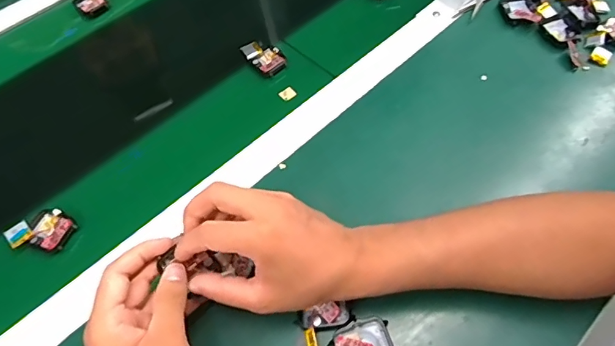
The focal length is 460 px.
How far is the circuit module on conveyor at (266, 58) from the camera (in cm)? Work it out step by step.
Edge pixels: (252, 41), (277, 72)
Physical span: about 4.9 cm
Span in the image = sqrt((277 - 252)^2 + (72 - 41)^2) = 40 px
Distance from the camera = focal length * physical span / span in the image = 460 * 4.9 / 40 = 56.4 cm
